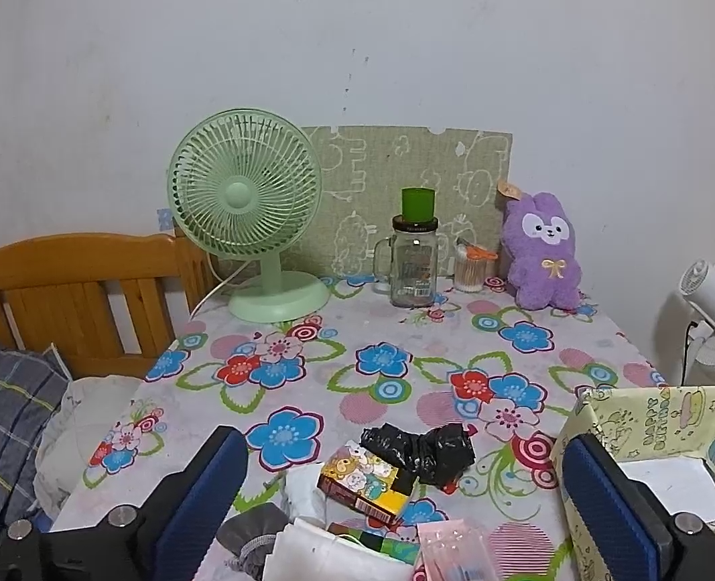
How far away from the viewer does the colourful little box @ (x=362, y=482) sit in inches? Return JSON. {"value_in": 12.0}
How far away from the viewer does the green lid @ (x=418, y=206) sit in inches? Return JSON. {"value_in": 24.2}
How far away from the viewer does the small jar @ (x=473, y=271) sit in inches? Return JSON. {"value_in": 27.6}
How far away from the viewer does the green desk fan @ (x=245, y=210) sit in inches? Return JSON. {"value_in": 20.6}
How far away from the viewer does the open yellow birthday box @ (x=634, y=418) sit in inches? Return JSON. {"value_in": 11.5}
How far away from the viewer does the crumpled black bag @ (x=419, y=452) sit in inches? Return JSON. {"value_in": 13.6}
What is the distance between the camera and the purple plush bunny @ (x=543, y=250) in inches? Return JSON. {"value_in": 25.1}
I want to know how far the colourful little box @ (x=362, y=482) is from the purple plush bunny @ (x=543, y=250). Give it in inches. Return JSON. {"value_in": 19.9}
